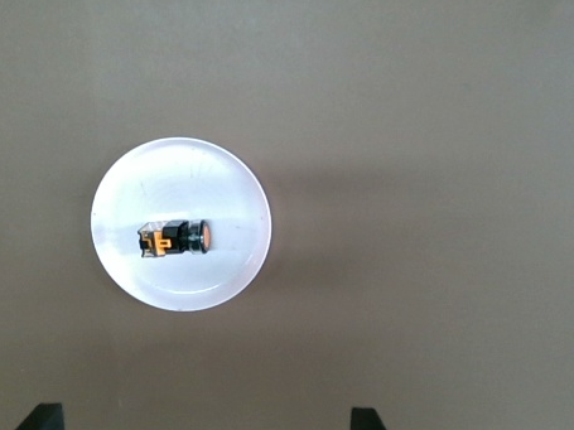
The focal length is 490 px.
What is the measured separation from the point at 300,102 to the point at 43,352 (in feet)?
1.318

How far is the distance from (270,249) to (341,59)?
0.205 m

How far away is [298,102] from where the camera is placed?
496 mm

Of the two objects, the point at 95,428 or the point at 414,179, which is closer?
the point at 414,179

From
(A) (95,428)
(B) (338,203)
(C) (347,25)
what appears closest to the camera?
(C) (347,25)

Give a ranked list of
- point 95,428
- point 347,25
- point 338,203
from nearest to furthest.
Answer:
point 347,25 → point 338,203 → point 95,428

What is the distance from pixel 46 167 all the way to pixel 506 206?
1.598ft

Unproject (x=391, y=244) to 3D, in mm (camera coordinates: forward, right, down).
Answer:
(541, 113, 32)

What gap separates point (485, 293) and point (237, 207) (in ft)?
0.969

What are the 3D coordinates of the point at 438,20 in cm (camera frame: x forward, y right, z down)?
(49.1, 14.4, -18.6)

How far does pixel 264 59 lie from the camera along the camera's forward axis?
48.4 cm

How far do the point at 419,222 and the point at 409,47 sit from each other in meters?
0.178

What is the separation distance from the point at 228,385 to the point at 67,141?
1.072 feet

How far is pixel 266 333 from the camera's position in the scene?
55.2cm

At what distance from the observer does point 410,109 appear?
509 mm

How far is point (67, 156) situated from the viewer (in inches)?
19.14

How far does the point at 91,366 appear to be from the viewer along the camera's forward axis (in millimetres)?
543

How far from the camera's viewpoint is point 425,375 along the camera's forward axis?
584mm

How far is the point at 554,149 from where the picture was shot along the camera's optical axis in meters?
0.533

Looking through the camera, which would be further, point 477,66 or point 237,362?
point 237,362

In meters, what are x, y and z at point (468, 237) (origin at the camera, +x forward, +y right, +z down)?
(0.548, 0.196, 0.025)

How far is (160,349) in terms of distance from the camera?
54.6cm
